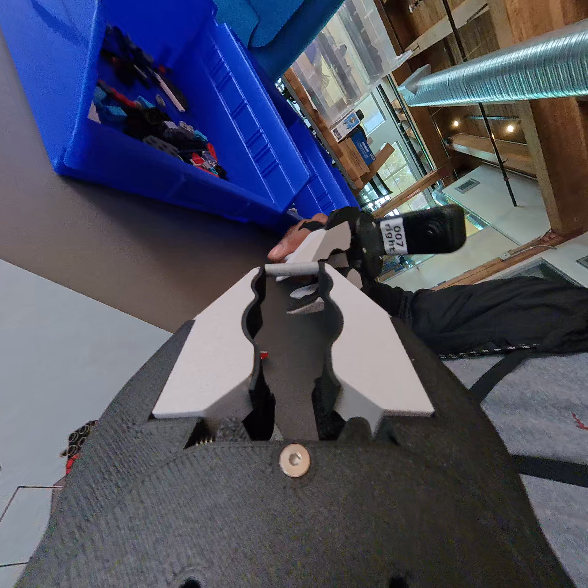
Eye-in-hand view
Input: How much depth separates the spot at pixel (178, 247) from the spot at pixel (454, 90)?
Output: 3239 millimeters
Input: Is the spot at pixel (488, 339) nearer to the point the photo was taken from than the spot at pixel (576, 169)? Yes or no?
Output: yes
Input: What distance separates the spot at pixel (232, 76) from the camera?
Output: 315 millimeters
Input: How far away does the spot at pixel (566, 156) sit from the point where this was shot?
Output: 2961 millimeters
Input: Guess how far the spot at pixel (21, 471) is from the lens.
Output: 91 millimeters
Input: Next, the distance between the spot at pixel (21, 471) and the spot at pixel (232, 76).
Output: 411 millimeters
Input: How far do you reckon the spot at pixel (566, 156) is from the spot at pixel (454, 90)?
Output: 1646 millimeters
